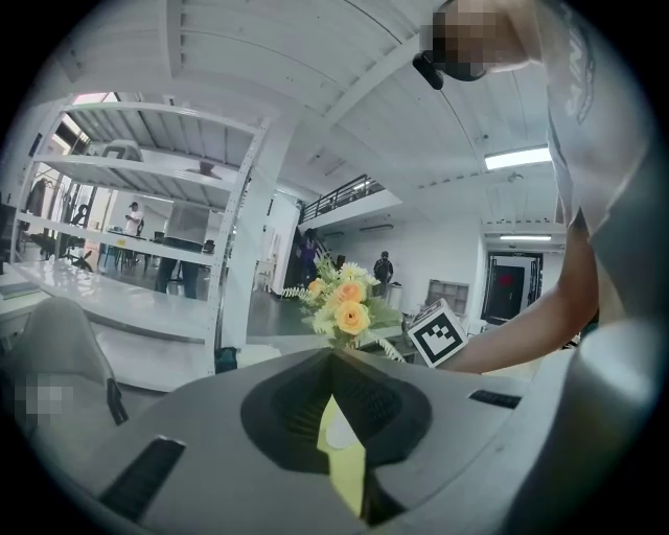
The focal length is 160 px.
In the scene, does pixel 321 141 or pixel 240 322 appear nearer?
pixel 240 322

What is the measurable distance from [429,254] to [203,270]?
18.335 feet

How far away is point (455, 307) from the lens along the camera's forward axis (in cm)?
276.9

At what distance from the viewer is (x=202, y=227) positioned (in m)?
1.371

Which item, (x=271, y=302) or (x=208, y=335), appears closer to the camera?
(x=208, y=335)

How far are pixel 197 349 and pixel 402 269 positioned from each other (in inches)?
166.85

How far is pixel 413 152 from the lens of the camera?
5.896 ft

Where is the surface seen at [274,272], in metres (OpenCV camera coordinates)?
(-1.517, 0.141, 3.794)

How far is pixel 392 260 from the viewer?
4222 mm

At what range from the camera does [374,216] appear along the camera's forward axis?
4599mm

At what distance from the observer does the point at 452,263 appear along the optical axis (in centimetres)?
300.1

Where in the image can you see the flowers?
(342, 304)

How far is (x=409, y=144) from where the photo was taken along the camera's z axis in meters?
1.690

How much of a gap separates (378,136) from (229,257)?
7.436 ft

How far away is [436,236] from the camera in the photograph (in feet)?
11.053

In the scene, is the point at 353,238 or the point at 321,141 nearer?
the point at 321,141

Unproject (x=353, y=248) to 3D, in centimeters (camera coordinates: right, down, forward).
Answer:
(65.8, -64.6, 545.2)

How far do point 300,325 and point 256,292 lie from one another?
80.47 inches
